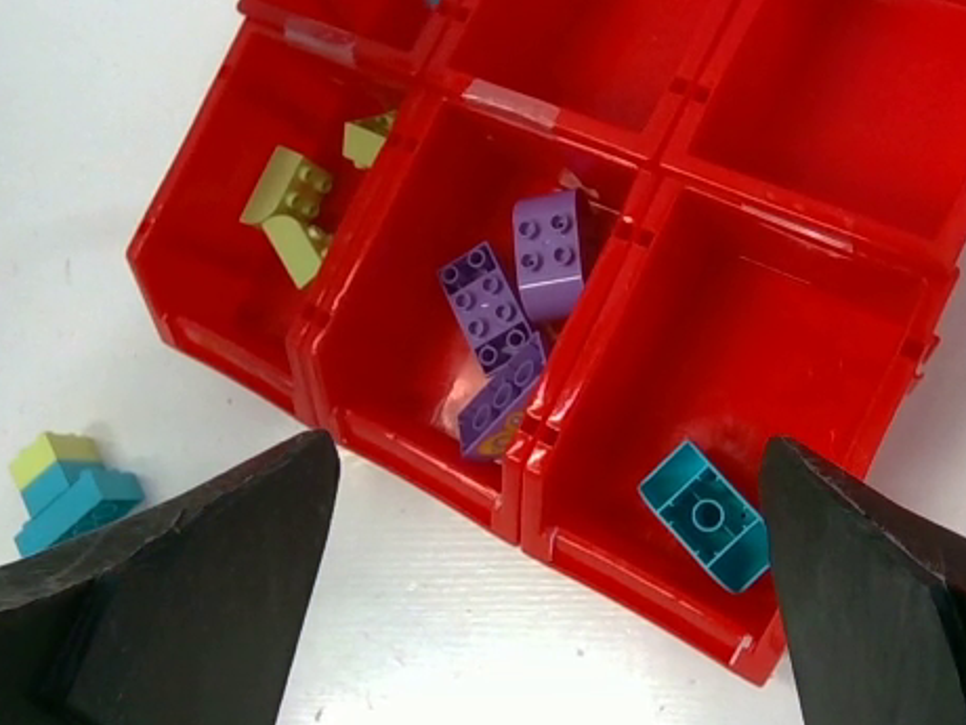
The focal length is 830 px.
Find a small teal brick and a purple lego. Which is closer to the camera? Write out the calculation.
Small teal brick: at (101, 494), depth ≈ 45.6 cm
Purple lego: at (549, 261), depth ≈ 38.6 cm
Depths: 38.6 < 45.6
Closer: purple lego
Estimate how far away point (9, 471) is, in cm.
51.4
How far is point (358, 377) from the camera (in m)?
0.403
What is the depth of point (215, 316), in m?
0.464
